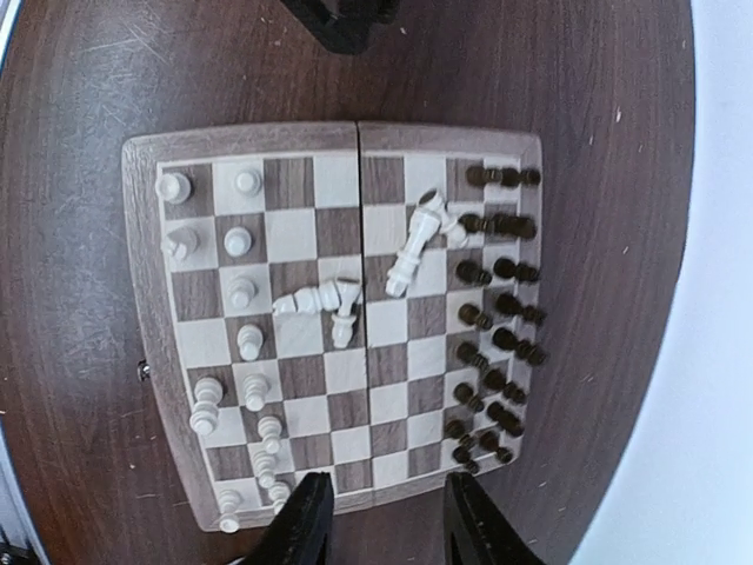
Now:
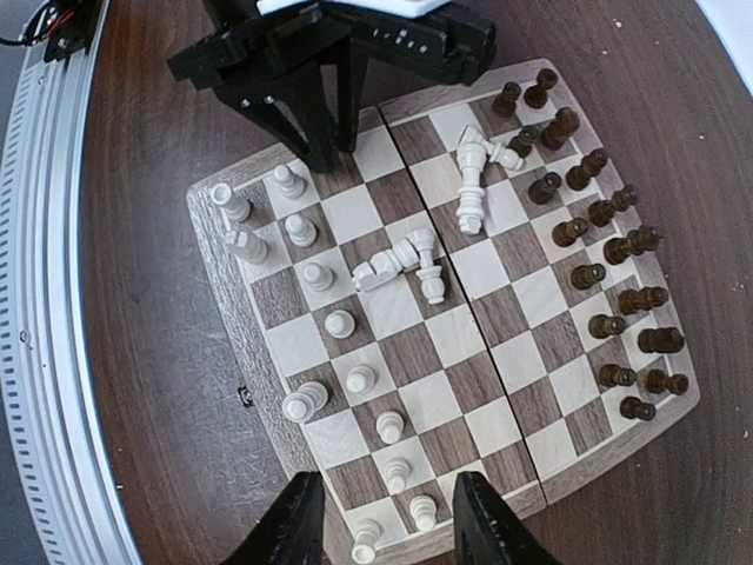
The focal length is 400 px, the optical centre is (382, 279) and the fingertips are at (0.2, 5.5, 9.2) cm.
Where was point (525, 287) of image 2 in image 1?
[418, 347]
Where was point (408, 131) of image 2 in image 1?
[378, 168]
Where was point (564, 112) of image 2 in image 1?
[526, 221]
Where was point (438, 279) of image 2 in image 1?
[350, 328]
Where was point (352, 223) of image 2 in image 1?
[288, 244]
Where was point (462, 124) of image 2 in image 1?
[431, 180]
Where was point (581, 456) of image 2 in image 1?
[411, 478]
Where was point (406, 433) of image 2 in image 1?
[281, 435]
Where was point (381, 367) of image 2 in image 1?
[275, 381]
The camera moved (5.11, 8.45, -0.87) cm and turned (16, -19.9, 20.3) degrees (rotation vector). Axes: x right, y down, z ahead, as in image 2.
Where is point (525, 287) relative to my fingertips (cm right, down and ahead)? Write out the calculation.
Same point in image 1: (418, 347)
Lens distortion: small
Corrected for the turn = (418, 347) rotated by (-16, 19.9, -20.3) degrees = (628, 436)
Shift in y = 436 - 287 = 149 px
Pixels from centre = 436 - 279 = 157 px
Depth = (focal length * move down - pixels from centre * move ahead) / shift = (400 * 8.45 - 157 * (-0.87)) / 149 = (3380 - (-136.59)) / 149 = 3516.59 / 149 = 23.6 cm
Right of the camera: about 8.8 cm
Down from the camera: about 0.5 cm
From the fingertips = (right, down, depth) - fingertips = (8.8, 0.5, 23.6) - (0.2, 5.5, 9.2) = (8.6, -5.0, 14.4) cm
Between the fingers? no
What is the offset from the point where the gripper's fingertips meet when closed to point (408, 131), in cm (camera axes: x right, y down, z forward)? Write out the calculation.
Same point in image 1: (378, 168)
Lens distortion: small
Corrected for the turn = (378, 168) rotated by (-16, 19.9, -20.3) degrees = (498, 262)
Shift in y = 262 - 131 = 131 px
Pixels from centre = 262 - 279 = -17 px
Depth = (focal length * move down - pixels from centre * move ahead) / shift = (400 * 8.45 - (-17) * (-0.87)) / 131 = (3380 - 14.79) / 131 = 3365.21 / 131 = 25.7 cm
Right of the camera: about 1.8 cm
Down from the camera: about -10.0 cm
From the fingertips = (right, down, depth) - fingertips = (1.8, -10.0, 25.7) - (0.2, 5.5, 9.2) = (1.6, -15.5, 16.5) cm
Between the fingers? no
